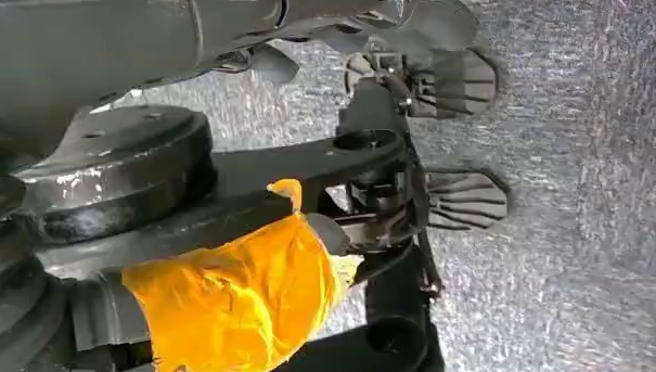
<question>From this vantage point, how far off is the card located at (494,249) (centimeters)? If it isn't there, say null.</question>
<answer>null</answer>
<question>need distance the surface at (628,269) to the carpet located at (629,76)
Use centimeters. If it isn't there, say null.</question>
<answer>29.2 cm</answer>
<question>Give the depth of the surface at (432,112) relative to the camera. Use centimeters.</question>
<answer>71.2 cm</answer>
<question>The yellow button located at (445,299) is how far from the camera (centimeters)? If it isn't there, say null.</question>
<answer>null</answer>
